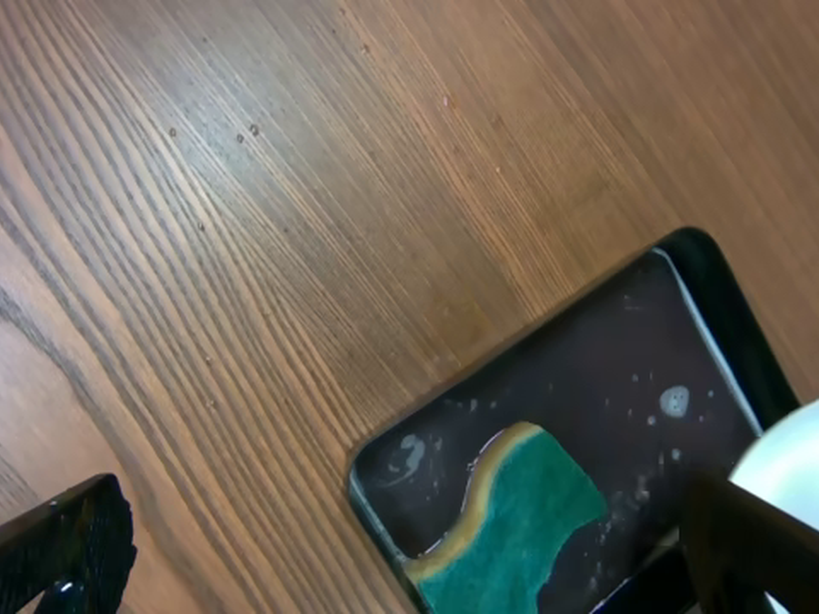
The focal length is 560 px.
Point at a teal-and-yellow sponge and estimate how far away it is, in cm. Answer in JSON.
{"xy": [517, 510], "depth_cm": 30.9}
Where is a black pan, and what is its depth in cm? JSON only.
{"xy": [611, 341], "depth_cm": 35.6}
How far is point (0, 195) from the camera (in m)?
0.271
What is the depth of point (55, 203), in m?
0.277
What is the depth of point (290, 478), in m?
0.298
